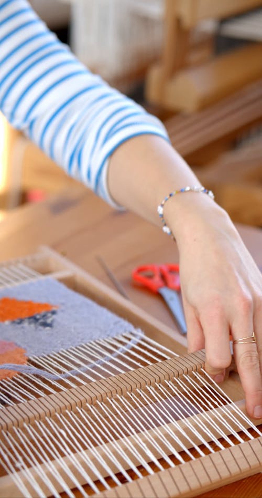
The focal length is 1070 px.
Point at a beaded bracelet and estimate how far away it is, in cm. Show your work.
Position in the image: (174, 193)
Edges: (161, 219), (202, 186)
Span in the image = √((202 − 161)² + (219 − 186)²) = 53 px
Physical span ≈ 6.1 cm
Depth = focal length × physical span / span in the image = 1070 × 6.1 / 53 = 123.2 cm
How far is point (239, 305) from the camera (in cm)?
109.0
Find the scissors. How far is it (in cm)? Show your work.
Position in the image: (163, 287)
Edges: (148, 265), (186, 333)
Span in the image = √((186 − 148)² + (333 − 265)²) = 78 px
Physical span ≈ 10.4 cm
Depth = focal length × physical span / span in the image = 1070 × 10.4 / 78 = 142.7 cm
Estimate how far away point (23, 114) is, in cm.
142.6
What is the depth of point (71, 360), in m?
1.182
